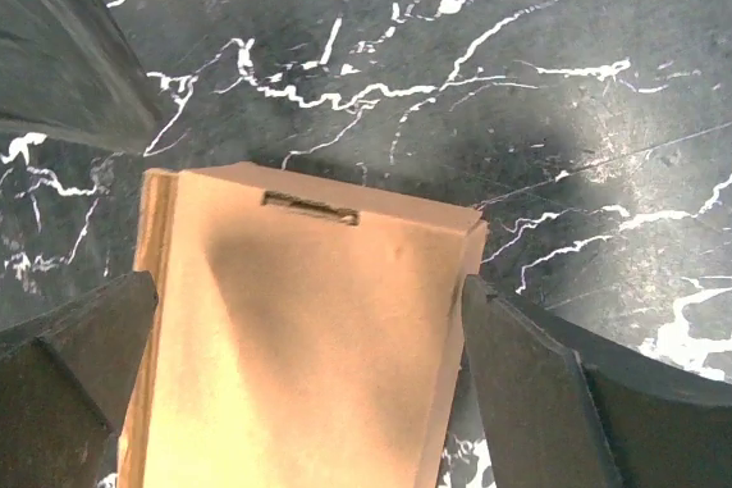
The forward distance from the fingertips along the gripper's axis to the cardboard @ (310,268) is 1.1 cm.
